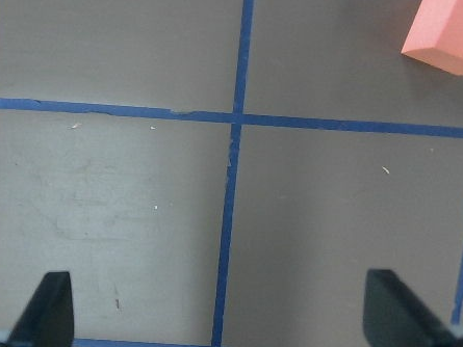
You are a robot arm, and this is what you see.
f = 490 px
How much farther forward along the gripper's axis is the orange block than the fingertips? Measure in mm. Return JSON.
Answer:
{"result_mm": 263}
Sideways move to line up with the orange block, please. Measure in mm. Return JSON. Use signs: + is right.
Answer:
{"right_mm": 205}
